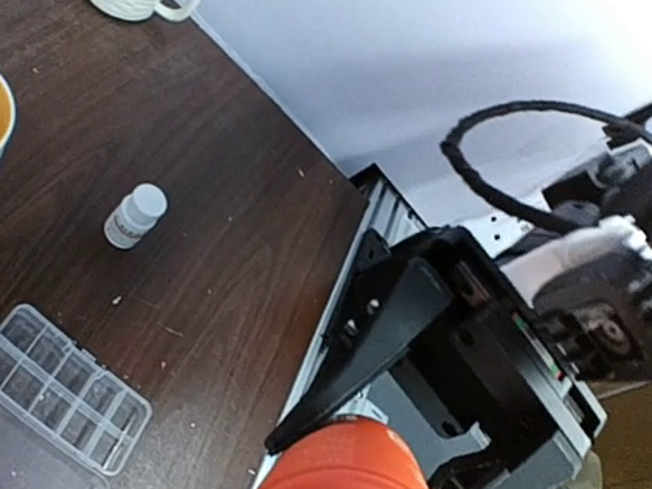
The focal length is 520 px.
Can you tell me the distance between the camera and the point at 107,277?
0.400 metres

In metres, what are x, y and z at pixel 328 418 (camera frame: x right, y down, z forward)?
(0.001, 0.057, 0.165)

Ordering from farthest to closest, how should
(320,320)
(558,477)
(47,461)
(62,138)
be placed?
(320,320) > (62,138) > (47,461) > (558,477)

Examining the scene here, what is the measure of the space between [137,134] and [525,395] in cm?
43.4

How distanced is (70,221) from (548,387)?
372 millimetres

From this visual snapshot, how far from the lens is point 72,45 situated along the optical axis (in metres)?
0.463

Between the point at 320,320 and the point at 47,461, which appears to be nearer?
the point at 47,461

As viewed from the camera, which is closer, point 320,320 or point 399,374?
point 399,374

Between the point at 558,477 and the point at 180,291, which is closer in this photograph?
the point at 558,477

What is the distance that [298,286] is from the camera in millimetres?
555

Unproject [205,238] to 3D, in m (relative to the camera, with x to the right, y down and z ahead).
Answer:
(-0.115, -0.006, 0.491)

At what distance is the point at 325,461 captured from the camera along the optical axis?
106 mm

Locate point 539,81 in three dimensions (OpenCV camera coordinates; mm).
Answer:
(269, -209, 605)

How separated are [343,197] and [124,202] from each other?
347 mm

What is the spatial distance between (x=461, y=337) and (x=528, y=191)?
1.895ft

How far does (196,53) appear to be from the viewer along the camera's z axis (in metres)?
0.594

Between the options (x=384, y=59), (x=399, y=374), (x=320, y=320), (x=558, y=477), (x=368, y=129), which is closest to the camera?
(x=558, y=477)

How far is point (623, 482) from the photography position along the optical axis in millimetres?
2231

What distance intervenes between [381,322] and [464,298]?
42 millimetres

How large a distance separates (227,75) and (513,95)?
362mm

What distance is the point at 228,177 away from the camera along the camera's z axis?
549 mm

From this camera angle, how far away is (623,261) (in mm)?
113

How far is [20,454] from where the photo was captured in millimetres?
292
